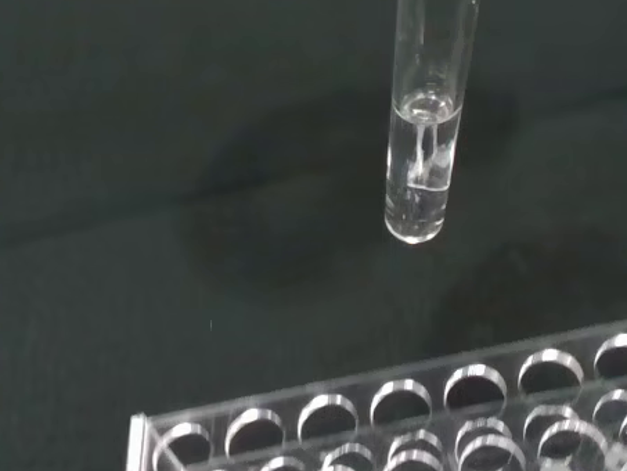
Distance from camera: which is greater, the spot at pixel column 450, row 205 or the rack at pixel column 494, row 455? Reply in plain English.
The spot at pixel column 450, row 205, I'd say.
If I'm looking through this camera, how far away is the spot at pixel column 7, row 154 (centimeters)? Reply in plain English.
About 51 centimeters from the camera.
Please determine whether the spot at pixel column 377, row 262 is closer to the camera than the spot at pixel column 29, row 13. (yes/no)
Yes
Give me the depth of the spot at pixel column 205, row 198. Report lengths in centimeters. Reply in plain English.
About 45 centimeters from the camera.
Straight-line distance, the spot at pixel column 573, row 421 to the rack at pixel column 494, row 455 (centimeters)? Reply in plain English.
~3 centimeters
the depth at the spot at pixel column 573, row 421 (centimeters)? Reply in plain English.
The camera is 31 centimeters from the spot at pixel column 573, row 421.
